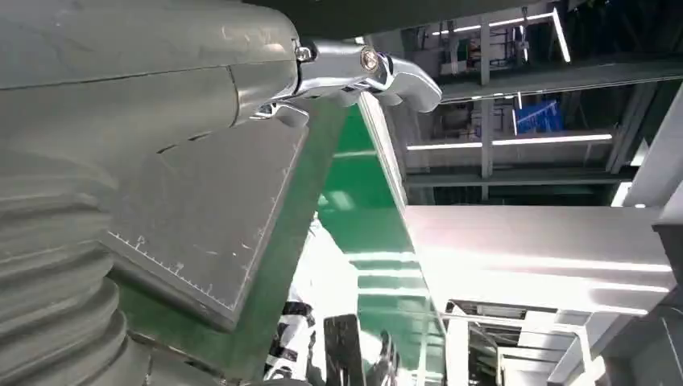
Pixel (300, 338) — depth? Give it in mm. 525
